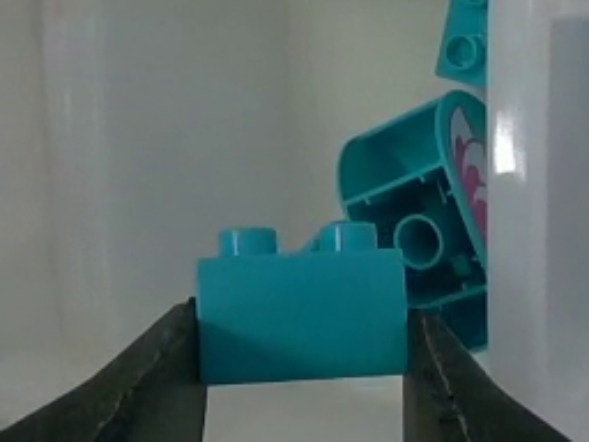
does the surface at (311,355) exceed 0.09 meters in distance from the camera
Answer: yes
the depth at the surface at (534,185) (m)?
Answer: about 0.156 meters
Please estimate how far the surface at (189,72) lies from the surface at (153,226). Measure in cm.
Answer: about 4.1 centimeters
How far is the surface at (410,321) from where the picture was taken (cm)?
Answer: about 13.8 centimeters
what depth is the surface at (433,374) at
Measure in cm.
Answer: about 11.2 centimeters
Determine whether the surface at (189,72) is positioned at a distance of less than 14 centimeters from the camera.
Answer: no
